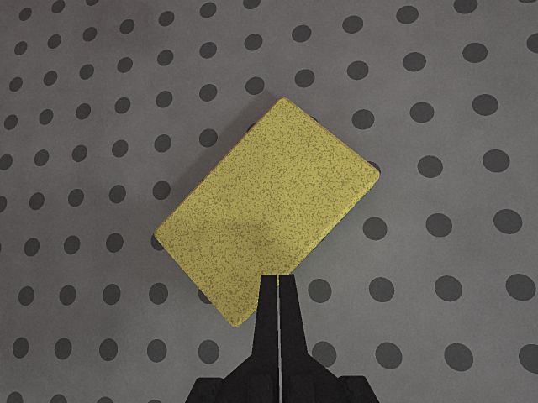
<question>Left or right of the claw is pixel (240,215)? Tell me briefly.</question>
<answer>I'd say left.</answer>
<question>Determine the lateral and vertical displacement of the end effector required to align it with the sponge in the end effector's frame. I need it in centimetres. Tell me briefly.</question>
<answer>Go 0.7 centimeters to the left and 1.4 centimeters up.</answer>
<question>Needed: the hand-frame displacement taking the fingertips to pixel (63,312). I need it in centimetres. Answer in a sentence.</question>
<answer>The fingertips need to go 14.9 centimeters to the left, 7.2 centimeters down and 4.5 centimeters forward.</answer>
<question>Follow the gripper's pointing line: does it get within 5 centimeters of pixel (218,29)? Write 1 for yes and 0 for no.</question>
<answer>0</answer>
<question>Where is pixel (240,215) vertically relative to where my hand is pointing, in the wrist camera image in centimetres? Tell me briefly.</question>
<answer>You need 0.9 centimeters up.</answer>
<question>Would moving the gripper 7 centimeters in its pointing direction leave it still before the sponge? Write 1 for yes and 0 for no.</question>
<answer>0</answer>
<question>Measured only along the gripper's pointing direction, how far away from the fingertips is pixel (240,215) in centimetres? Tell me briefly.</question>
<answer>Pixel (240,215) is 4.8 centimeters ahead.</answer>
